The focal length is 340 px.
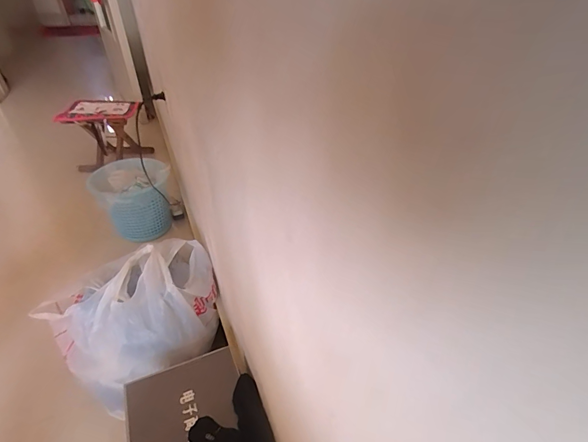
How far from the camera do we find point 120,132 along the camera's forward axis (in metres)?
1.64

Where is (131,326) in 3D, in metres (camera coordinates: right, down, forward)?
(-0.337, 0.220, 0.712)

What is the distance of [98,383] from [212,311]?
0.919ft

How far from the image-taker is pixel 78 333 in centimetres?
76.9

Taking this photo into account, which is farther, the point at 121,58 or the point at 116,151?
the point at 121,58

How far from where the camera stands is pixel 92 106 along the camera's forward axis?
1.61 m

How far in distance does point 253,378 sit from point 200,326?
0.22 m

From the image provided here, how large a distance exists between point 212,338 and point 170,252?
0.23m

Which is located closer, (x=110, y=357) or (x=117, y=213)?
(x=110, y=357)

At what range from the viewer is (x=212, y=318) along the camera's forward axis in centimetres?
83.2

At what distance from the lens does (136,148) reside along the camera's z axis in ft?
5.70

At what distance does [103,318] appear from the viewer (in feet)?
2.46

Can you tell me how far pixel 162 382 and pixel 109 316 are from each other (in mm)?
212

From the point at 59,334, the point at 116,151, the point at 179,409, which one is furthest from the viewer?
the point at 116,151

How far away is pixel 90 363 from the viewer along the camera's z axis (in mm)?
751

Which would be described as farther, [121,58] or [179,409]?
[121,58]

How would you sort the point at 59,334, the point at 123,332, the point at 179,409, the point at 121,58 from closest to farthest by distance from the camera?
the point at 179,409
the point at 123,332
the point at 59,334
the point at 121,58

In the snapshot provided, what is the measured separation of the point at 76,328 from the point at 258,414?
48.7 cm

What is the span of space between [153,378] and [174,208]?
2.721ft

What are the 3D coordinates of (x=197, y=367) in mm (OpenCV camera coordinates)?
(-180, 275, 634)

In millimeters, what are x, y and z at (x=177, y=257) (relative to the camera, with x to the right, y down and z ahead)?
(-308, 98, 909)

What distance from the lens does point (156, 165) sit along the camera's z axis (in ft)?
4.07

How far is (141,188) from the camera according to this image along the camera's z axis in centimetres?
112.0
